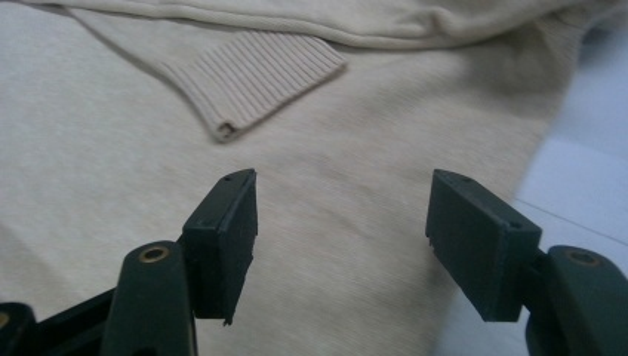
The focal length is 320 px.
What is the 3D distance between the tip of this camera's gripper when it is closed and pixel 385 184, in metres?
0.029

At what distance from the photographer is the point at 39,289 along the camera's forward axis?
0.428 ft

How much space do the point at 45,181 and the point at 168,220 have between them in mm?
74

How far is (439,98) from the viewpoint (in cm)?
14.9

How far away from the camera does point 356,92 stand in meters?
0.157

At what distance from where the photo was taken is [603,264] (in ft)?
0.203

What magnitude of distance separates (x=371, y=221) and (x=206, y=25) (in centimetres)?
15.4

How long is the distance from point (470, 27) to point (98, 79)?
0.206 meters

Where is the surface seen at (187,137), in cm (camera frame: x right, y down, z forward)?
(-6.2, -2.0, 15.8)

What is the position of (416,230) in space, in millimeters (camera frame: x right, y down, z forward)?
(39, 20, 123)

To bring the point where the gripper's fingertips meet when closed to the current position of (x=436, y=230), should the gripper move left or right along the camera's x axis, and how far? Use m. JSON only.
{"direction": "right", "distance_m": 0.026}

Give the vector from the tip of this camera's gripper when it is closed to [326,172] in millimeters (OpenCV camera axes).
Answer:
(-3, -9, 26)

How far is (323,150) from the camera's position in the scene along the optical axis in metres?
0.144

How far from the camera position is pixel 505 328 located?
0.093 metres

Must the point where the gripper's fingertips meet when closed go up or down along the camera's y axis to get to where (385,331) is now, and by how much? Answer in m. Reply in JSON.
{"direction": "down", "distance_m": 0.045}

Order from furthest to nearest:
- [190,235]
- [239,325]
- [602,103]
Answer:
[602,103]
[239,325]
[190,235]

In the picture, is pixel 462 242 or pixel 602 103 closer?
pixel 462 242

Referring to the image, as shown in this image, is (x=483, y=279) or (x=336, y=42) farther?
(x=336, y=42)

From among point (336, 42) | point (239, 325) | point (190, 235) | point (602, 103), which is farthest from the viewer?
point (336, 42)

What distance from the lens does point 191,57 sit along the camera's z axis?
0.597ft

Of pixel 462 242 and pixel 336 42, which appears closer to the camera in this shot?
pixel 462 242

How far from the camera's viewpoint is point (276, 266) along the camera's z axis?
0.404ft

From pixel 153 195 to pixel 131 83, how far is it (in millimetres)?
78

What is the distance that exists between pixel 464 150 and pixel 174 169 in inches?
5.12

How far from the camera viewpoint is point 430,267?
0.380ft

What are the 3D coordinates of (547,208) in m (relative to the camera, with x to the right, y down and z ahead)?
(0.088, 0.012, 0.121)

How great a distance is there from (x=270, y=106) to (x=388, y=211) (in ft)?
0.248
